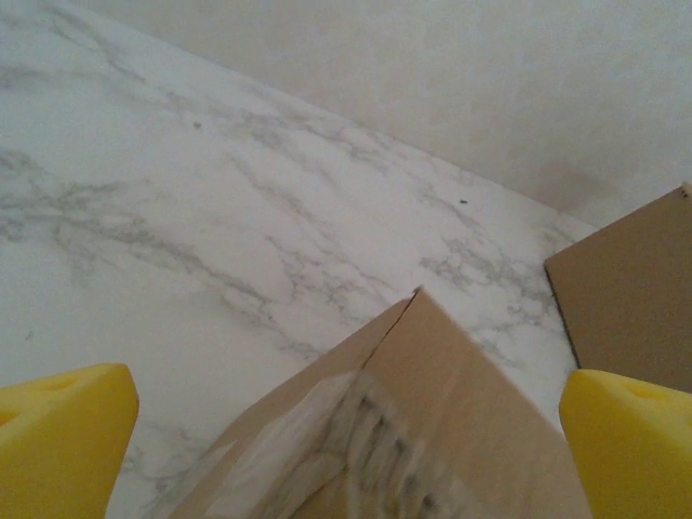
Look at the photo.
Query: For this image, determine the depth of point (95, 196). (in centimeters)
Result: roughly 27.2 cm
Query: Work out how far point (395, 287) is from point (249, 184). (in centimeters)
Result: roughly 15.2 cm
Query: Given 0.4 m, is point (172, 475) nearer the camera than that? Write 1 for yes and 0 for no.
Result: 1
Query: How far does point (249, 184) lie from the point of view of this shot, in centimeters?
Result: roughly 34.5 cm
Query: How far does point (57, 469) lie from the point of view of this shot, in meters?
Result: roughly 0.072 m
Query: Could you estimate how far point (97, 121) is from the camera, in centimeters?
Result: roughly 30.0 cm
